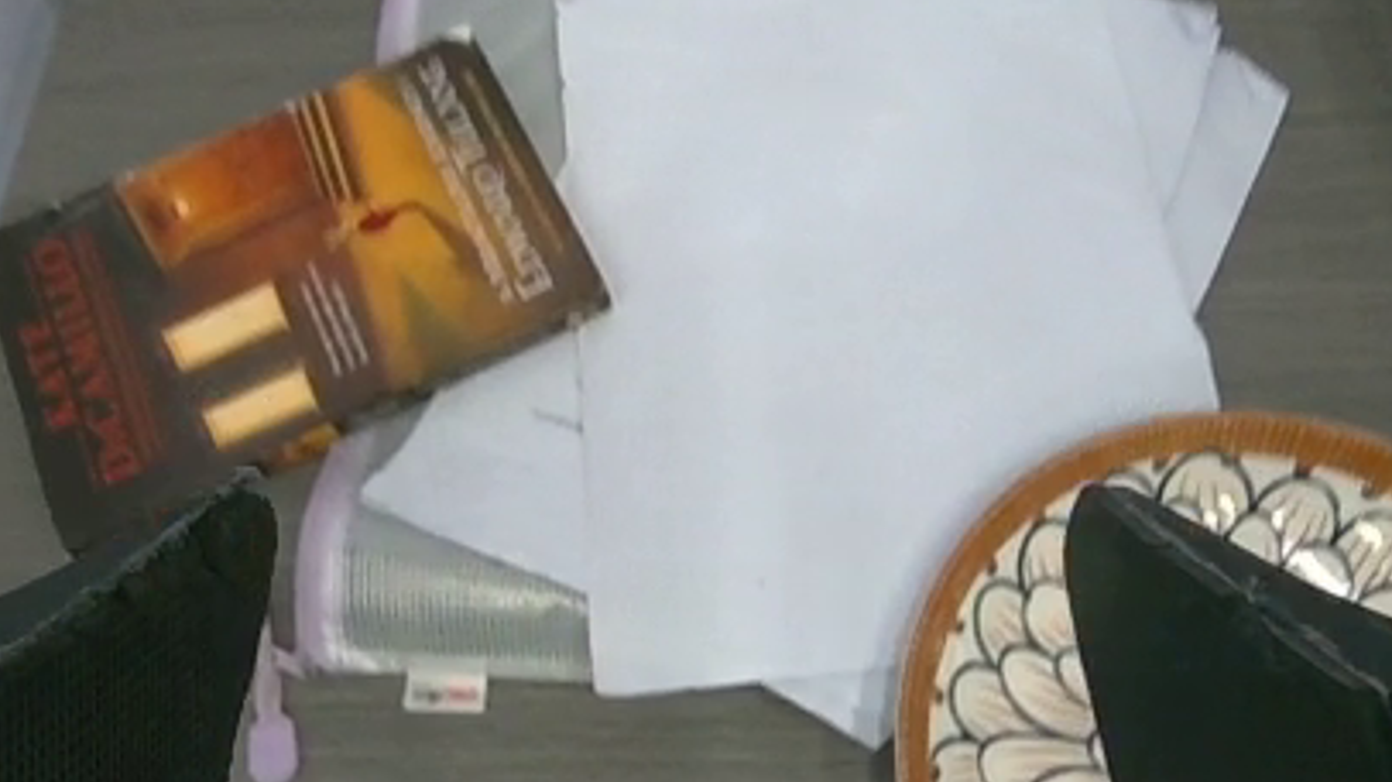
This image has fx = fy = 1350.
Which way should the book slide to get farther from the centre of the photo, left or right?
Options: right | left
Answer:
left
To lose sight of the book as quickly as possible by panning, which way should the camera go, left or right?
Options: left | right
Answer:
right
